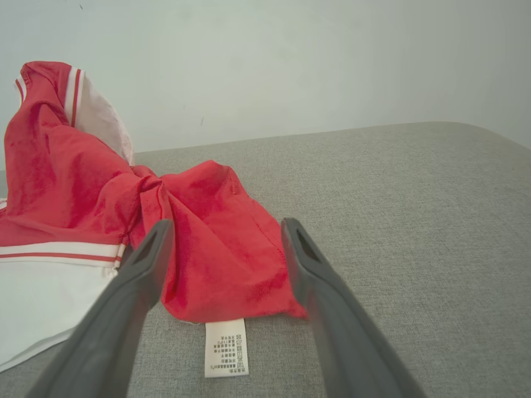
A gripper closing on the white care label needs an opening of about 2.6 centimeters.
